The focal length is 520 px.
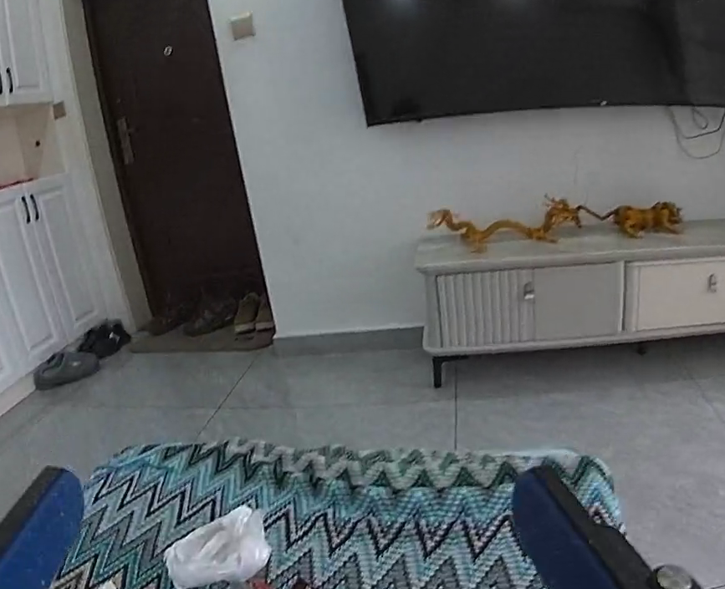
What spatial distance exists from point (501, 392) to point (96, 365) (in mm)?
1764

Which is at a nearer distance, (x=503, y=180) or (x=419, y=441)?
(x=419, y=441)

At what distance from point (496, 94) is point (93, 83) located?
2.06 meters

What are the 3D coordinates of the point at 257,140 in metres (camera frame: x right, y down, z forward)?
(-0.362, -0.547, 1.737)

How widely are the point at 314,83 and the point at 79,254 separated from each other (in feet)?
5.18

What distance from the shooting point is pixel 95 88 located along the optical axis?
2318mm

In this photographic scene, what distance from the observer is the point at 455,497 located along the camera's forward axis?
0.46 metres

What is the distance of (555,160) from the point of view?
5.150 ft

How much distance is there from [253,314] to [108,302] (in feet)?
2.86

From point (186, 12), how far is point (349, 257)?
5.071 feet

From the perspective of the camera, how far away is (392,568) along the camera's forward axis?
1.297ft

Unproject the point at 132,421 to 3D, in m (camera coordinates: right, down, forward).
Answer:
(-0.811, 0.451, 1.657)

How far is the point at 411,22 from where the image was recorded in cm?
144.7

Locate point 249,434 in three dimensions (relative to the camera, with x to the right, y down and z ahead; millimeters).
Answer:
(-338, 424, 1496)

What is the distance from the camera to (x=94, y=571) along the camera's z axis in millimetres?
399

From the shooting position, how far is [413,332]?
187.2 centimetres

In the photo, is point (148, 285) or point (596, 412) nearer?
point (596, 412)

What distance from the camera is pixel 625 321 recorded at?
144.8 cm

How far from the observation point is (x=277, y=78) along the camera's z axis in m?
1.65

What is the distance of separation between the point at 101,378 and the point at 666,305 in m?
2.23

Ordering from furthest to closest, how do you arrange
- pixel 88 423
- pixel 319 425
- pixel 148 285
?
pixel 148 285
pixel 88 423
pixel 319 425

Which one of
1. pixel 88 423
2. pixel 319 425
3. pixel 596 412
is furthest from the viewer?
pixel 88 423

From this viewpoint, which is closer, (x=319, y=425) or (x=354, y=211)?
(x=319, y=425)
